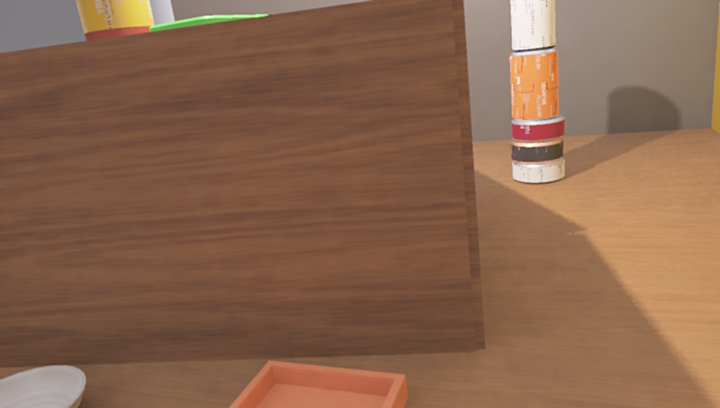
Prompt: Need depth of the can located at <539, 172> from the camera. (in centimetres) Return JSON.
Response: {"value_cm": 87.6}

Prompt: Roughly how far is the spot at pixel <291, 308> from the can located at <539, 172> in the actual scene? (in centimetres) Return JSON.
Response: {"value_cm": 56.8}

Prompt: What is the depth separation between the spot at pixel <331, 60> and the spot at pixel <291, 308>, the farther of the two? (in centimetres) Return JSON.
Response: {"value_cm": 6.7}

